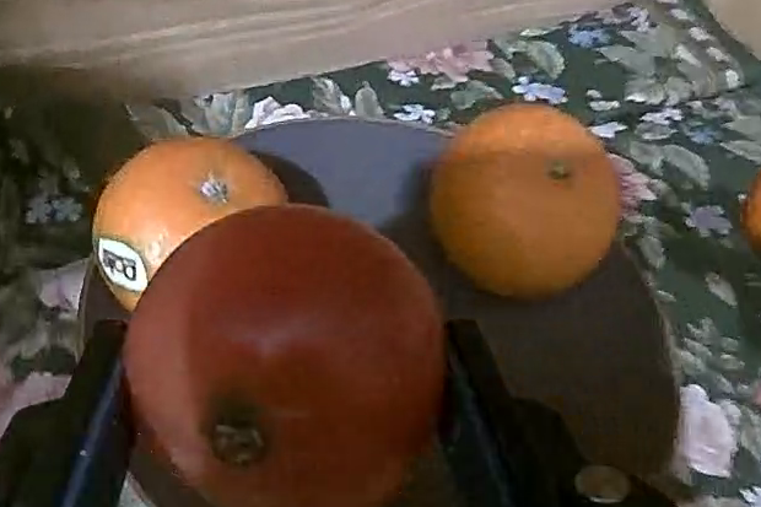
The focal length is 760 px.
If the image were mistakenly rotated 180 degrees, which side of centre would the dark brown plate at (592, 354) land on, left or right? Answer: left
To move the dark brown plate at (592, 354) closer to the middle of the picture, which way would it have to go, left or right? Answer: left
